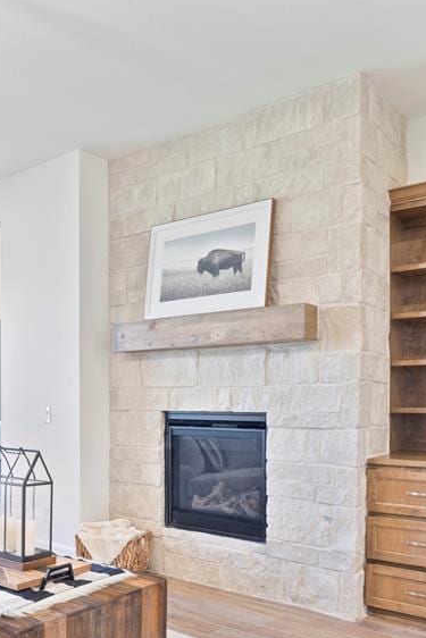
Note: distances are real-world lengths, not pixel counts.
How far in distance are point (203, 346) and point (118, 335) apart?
28.4 inches

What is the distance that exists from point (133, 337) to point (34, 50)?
1748mm

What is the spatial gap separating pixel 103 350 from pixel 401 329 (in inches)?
77.6

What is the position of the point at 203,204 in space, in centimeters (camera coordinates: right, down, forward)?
(-6, -71, 395)

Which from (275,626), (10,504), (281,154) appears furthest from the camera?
(281,154)

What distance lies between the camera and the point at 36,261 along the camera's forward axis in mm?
4532

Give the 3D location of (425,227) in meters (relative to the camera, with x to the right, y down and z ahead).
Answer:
(1.26, -0.54, 3.81)

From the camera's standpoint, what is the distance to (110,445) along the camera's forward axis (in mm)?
4288

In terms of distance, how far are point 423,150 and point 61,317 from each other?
2538 mm

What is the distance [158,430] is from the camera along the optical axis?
4058 mm

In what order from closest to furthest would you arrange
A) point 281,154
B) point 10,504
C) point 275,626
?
1. point 10,504
2. point 275,626
3. point 281,154

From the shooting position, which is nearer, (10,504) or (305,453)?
(10,504)

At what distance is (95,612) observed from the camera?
6.58 feet

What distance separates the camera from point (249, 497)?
3.63m

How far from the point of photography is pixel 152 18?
2.85 meters

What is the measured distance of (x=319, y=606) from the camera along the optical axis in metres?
3.22

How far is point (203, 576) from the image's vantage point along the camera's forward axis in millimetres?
3703

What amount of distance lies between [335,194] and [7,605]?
2504 millimetres

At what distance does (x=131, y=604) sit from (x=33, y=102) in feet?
9.16

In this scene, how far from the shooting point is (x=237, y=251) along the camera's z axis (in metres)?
3.67

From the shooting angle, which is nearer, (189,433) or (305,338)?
(305,338)

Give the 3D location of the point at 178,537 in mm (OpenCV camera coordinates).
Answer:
(-214, 1375, 3864)

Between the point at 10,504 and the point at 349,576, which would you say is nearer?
the point at 10,504
